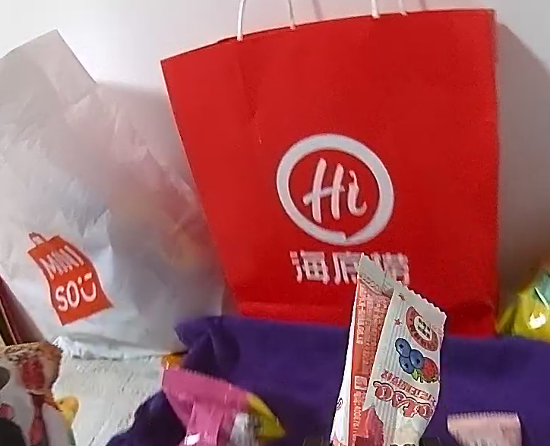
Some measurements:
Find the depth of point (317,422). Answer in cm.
Approximately 32.9 cm.
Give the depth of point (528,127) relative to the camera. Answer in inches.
Roughly 14.1 in from the viewpoint.
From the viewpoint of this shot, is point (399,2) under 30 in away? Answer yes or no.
yes
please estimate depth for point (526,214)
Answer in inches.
Depth: 15.2 in.
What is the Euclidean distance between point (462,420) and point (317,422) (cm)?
Just about 10.9 cm.
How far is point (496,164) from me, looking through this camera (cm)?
About 27.9 cm.
